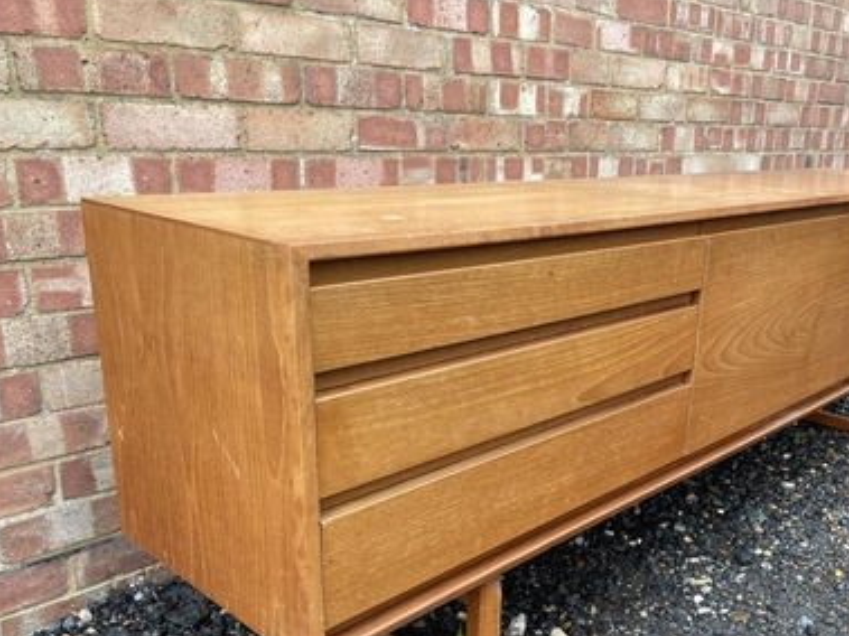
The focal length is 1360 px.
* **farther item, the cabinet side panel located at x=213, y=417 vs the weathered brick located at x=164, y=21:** The weathered brick
